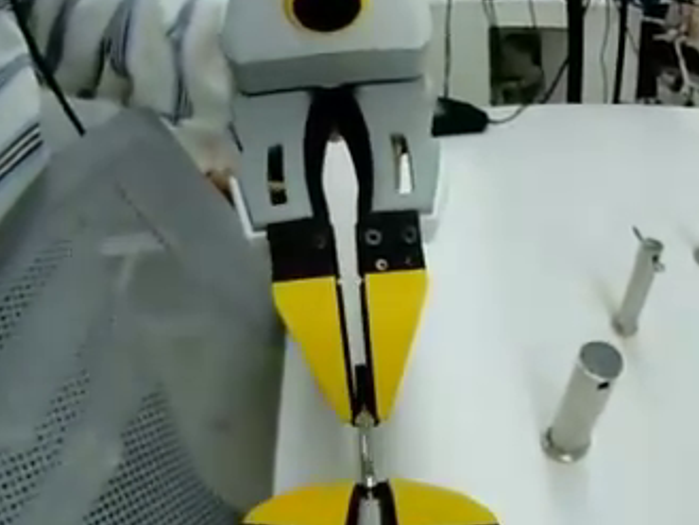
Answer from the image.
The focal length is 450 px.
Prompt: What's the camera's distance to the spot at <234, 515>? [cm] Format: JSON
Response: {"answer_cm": 20.6}

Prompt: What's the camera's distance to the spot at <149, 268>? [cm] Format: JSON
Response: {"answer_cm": 23.4}

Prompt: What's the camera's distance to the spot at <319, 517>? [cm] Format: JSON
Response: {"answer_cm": 8.3}

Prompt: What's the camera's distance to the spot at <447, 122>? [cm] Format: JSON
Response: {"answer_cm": 47.8}

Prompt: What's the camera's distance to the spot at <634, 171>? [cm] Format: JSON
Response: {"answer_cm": 37.8}

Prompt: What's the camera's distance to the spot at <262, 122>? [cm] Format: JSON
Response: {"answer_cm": 16.5}

